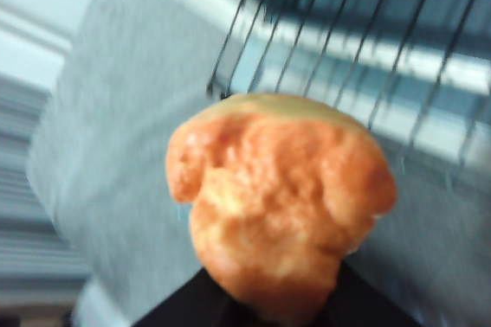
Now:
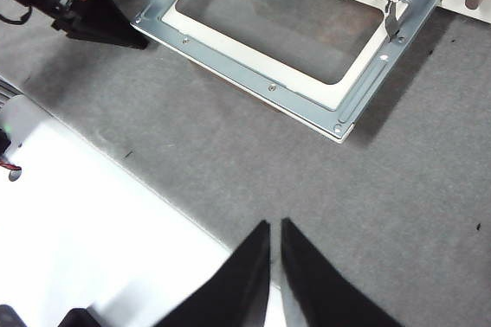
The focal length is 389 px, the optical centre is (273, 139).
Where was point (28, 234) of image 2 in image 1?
out of view
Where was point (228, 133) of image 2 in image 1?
out of view
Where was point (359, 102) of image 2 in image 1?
out of view
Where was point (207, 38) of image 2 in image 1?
hidden
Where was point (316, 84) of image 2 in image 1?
out of view
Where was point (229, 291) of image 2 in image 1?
on the gripper
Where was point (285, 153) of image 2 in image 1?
out of view
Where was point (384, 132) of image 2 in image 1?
out of view
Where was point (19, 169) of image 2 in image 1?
out of view
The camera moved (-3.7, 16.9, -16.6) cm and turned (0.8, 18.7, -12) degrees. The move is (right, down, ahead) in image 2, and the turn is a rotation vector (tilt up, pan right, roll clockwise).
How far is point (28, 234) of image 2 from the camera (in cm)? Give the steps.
Match in image 1: out of view, so can't triangulate
Depth by eye ≈ 43.6 cm
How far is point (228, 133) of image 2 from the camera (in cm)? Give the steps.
Match in image 1: out of view, so can't triangulate
Depth by eye ≈ 41.0 cm
